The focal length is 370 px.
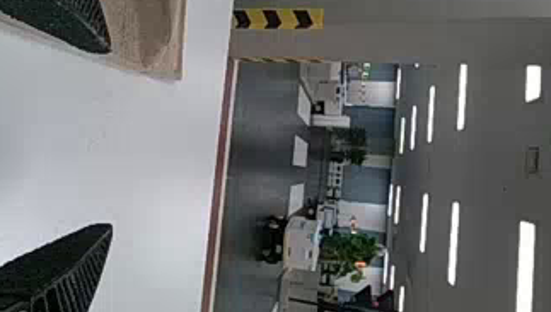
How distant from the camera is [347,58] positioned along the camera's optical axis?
108.07 inches

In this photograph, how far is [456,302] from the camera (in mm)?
5674

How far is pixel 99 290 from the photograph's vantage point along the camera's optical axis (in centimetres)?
34.6

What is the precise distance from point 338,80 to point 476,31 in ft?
22.101

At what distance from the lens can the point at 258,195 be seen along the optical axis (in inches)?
171.36

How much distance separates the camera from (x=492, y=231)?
453.5cm

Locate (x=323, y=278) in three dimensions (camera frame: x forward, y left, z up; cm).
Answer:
(917.0, -113.0, -295.4)

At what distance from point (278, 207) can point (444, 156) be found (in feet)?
11.270

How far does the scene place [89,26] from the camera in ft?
0.563

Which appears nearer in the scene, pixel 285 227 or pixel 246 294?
pixel 246 294

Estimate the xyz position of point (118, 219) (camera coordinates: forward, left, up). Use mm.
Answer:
(364, 157, -63)

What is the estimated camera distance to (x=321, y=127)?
10.494 metres

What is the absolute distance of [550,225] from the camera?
10.831 feet

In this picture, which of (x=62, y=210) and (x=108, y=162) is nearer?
(x=62, y=210)

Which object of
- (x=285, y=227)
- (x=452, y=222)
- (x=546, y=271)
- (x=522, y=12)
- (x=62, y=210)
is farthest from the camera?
(x=452, y=222)

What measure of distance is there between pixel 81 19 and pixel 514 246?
4.632 meters

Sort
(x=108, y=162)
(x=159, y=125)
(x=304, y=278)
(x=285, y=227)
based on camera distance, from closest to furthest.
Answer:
(x=108, y=162)
(x=159, y=125)
(x=285, y=227)
(x=304, y=278)

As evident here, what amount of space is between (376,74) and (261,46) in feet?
35.226

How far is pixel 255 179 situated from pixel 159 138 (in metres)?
3.763

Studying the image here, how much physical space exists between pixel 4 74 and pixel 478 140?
5838 millimetres

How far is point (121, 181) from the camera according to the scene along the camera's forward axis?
0.364 metres

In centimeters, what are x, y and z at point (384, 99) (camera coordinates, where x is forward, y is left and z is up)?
(1263.4, -365.8, 191.4)

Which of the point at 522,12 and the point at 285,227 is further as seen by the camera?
the point at 285,227
